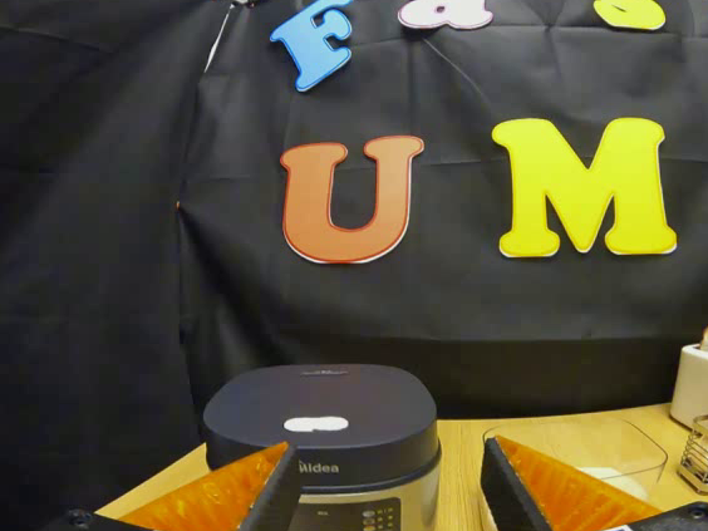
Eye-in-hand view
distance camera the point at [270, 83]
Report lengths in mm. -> 915 millimeters
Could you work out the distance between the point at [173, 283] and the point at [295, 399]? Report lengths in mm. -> 654 millimeters
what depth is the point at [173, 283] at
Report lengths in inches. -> 34 inches
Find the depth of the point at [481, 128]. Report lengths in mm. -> 684 millimeters
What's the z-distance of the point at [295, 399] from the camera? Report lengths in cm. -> 34 centimeters
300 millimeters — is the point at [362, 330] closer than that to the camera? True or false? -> false
